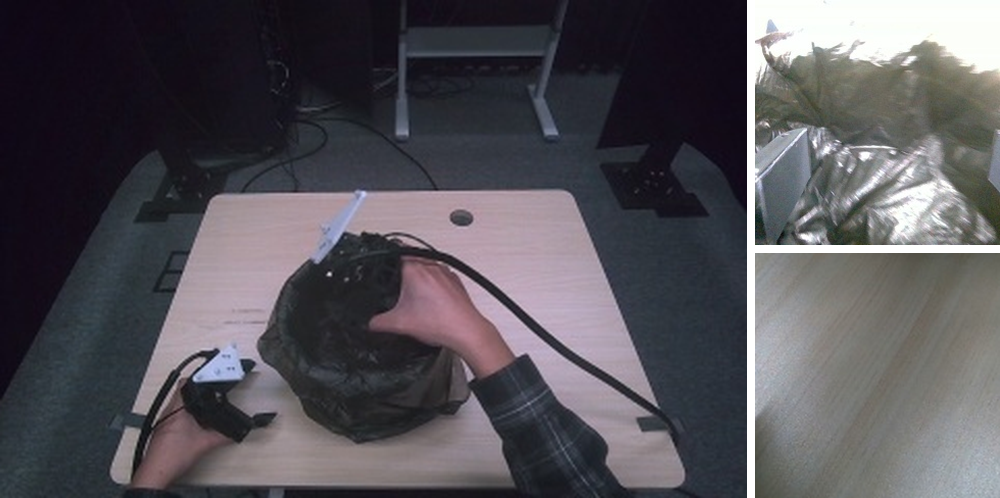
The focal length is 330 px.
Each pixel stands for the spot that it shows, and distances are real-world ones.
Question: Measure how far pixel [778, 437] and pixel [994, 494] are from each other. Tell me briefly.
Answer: Straight-line distance, pixel [778, 437] to pixel [994, 494]: 6.3 centimetres.

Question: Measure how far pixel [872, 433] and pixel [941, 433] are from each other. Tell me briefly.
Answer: Straight-line distance, pixel [872, 433] to pixel [941, 433]: 2.0 centimetres.

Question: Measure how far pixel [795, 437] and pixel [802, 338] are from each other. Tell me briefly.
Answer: Straight-line distance, pixel [795, 437] to pixel [802, 338]: 3.4 centimetres.

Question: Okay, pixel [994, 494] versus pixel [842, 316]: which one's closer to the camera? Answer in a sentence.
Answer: Of pixel [842, 316] and pixel [994, 494], the one nearer the lens is pixel [994, 494].

